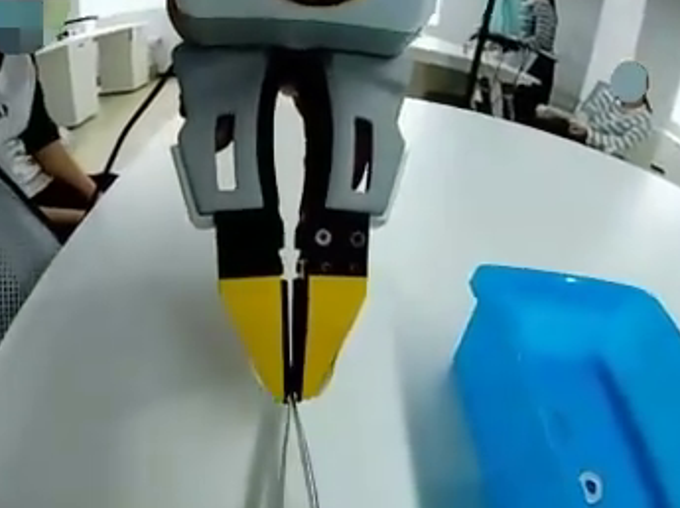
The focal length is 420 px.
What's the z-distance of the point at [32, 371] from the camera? The point at [32, 371] sits about 15.1 cm away.
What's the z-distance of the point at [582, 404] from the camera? The point at [582, 404] sits about 17.7 cm away.
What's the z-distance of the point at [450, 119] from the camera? The point at [450, 119] sits about 60.0 cm away.
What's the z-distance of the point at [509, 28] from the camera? The point at [509, 28] sits about 152.2 cm away.
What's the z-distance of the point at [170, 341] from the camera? The point at [170, 341] sits about 17.9 cm away.
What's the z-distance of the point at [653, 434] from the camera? The point at [653, 434] sits about 15.5 cm away.
